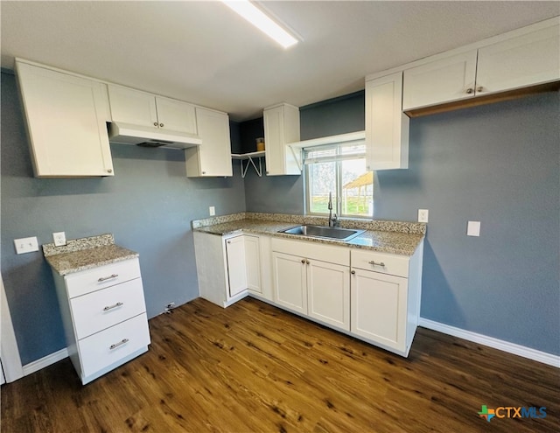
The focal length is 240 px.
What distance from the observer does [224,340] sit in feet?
7.28

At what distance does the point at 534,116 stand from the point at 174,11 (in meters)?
2.41

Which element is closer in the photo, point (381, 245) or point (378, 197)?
point (381, 245)

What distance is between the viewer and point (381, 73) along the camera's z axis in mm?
2012

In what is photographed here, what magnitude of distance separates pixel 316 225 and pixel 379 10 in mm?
2015

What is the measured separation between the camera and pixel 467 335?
82.1 inches

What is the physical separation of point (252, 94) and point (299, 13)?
1.19m

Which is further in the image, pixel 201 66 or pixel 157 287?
pixel 157 287

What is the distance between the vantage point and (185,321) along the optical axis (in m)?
2.55

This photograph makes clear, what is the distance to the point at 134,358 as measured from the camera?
2.03 meters

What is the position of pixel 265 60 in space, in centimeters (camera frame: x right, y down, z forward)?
(-11, -116, 178)

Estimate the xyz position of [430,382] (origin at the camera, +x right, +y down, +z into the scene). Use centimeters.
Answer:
(105, 116, 167)

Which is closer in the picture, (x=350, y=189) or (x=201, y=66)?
(x=201, y=66)

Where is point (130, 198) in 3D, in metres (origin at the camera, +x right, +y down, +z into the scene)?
(-1.50, -0.19, 2.41)

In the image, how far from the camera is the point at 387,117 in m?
2.04

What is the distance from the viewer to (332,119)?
2658 mm

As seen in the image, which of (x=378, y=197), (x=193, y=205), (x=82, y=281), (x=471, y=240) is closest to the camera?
(x=82, y=281)

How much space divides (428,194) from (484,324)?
3.87ft

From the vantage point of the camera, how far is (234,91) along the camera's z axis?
233 cm

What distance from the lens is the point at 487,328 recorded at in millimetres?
1997

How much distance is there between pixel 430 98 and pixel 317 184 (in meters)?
1.42

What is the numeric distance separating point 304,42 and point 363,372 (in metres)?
2.36

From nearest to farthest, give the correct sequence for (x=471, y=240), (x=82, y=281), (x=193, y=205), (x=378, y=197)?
1. (x=82, y=281)
2. (x=471, y=240)
3. (x=378, y=197)
4. (x=193, y=205)
